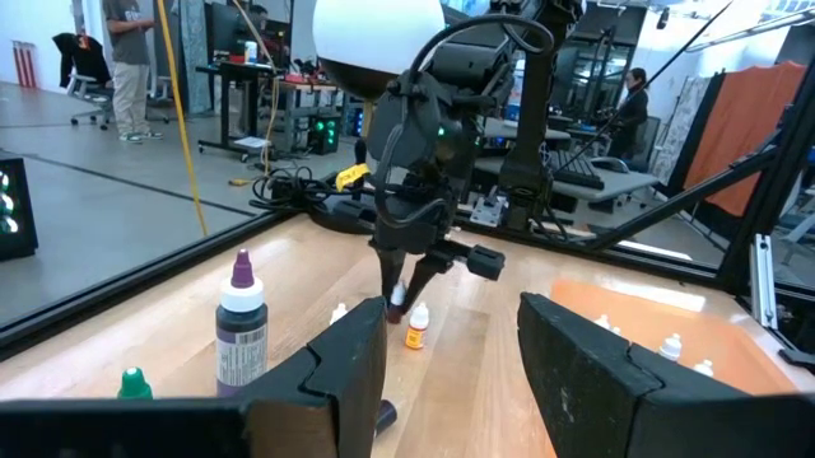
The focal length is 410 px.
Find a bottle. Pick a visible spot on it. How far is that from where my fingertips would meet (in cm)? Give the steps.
Where the fingertips would meet: at (449, 305), depth ≈ 11.0 cm
Bottle: at (242, 316), depth ≈ 27.7 cm
Forward = object depth − fingertip depth = 27.7 − 11.0 = 16.7 cm
Right of the fingertips ≈ -12.4 cm
Down from the fingertips ≈ 3.7 cm
Distance = √(forward² + right² + down²) = √(16.7² + (-12.4)² + 3.7²) = 21.1 cm
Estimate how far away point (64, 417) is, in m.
0.04
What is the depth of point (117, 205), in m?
2.85
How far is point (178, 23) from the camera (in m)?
4.11
